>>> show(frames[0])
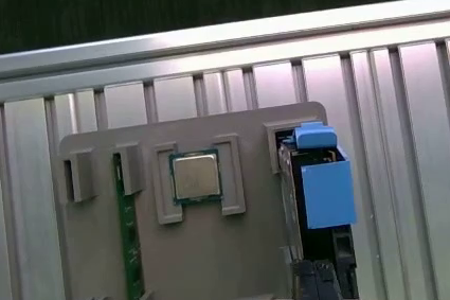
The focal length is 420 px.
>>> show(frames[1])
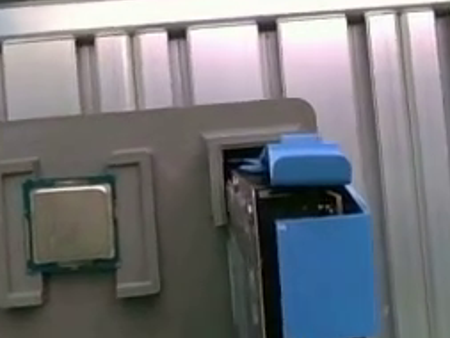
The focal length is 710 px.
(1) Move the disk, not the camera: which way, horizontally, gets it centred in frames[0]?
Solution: left
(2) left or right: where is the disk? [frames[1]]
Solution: right
